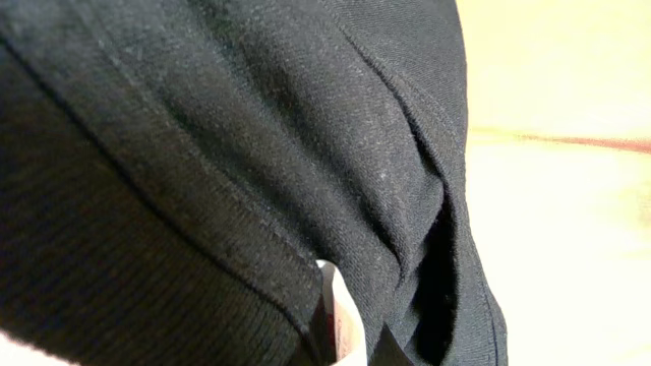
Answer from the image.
Let me know the depth of the spot at pixel [567, 207]. [cm] Answer in JSON.

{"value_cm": 44.7}

What distance is the spot at pixel [341, 189] from the camera at in cm? Answer in JSON.

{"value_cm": 13.2}

How far would I have to move to get from the spot at pixel [482, 242] to the spot at pixel [546, 164] in a straight line in cm? Answer in JSON.

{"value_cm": 17.2}

Give the range difference of the spot at pixel [482, 242] relative to the spot at pixel [515, 43]. [cm] Answer in JSON.

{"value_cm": 13.4}

What's the distance to the spot at pixel [485, 240] from the camera position in cm? Answer in JSON.

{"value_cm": 39.4}

Give the depth of the spot at pixel [546, 164] relative to the camera. [cm] Answer in JSON.

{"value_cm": 46.1}

